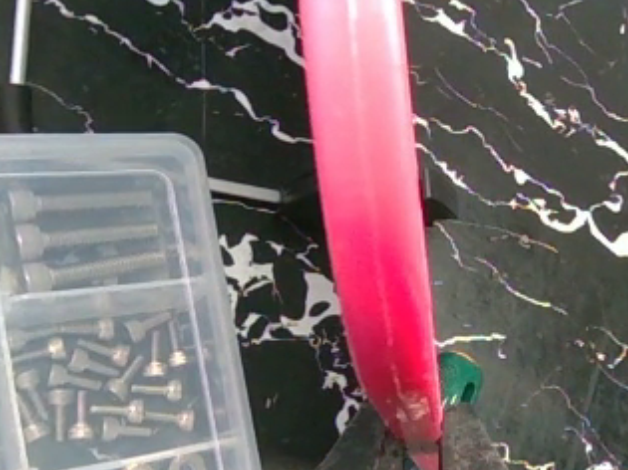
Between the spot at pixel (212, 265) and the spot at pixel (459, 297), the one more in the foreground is the spot at pixel (212, 265).
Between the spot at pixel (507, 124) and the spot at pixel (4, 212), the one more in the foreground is the spot at pixel (4, 212).
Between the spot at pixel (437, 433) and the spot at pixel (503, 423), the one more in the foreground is the spot at pixel (437, 433).
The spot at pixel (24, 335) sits 25.9 centimetres from the camera.
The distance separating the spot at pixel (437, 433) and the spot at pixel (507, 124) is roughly 31.4 centimetres.
